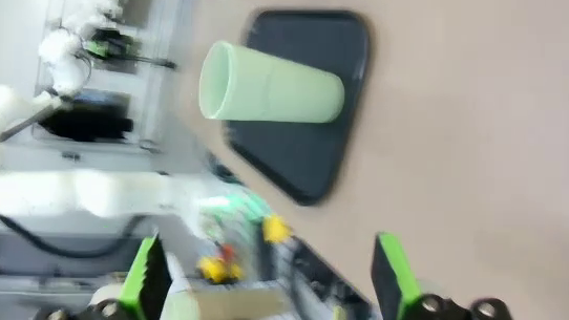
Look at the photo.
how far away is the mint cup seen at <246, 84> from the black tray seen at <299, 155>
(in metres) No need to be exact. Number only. 0.18
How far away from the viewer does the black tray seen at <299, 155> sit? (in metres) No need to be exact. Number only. 0.54
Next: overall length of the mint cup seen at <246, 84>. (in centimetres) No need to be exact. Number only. 18
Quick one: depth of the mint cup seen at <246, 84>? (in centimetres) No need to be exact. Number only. 39
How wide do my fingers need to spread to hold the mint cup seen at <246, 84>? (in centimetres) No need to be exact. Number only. 7
